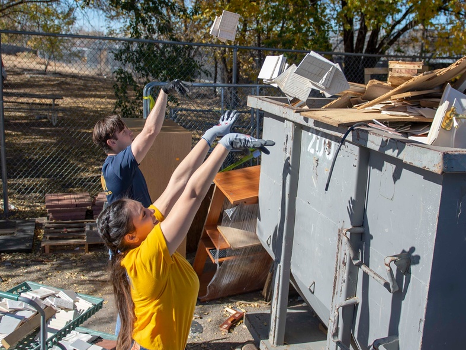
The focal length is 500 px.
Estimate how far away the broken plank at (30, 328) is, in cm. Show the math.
Opposite edges: (3, 346), (53, 308)
True span ≈ 35.9 cm
Span in pixels = √((53 − 3)² + (346 − 308)²) = 63 px
Depth = focal length × true span / span in pixels = 500 × 35.9 / 63 = 284.9 cm
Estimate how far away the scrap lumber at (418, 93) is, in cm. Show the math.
Opposite edges: (390, 97), (440, 89)
True span ≈ 28.2 cm
Span in pixels = √((440 − 390)² + (97 − 89)²) = 51 px
Depth = focal length × true span / span in pixels = 500 × 28.2 / 51 = 276.5 cm
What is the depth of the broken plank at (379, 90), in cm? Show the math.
Opposite edges: (365, 88), (392, 88)
True span ≈ 17.4 cm
Span in pixels = 392 − 365 = 27 px
Depth = focal length × true span / span in pixels = 500 × 17.4 / 27 = 322.2 cm
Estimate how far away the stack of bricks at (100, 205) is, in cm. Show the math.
Opposite edges: (105, 193), (93, 218)
True span ≈ 36.2 cm
Span in pixels = √((105 − 93)² + (218 − 193)²) = 28 px
Depth = focal length × true span / span in pixels = 500 × 36.2 / 28 = 646.4 cm
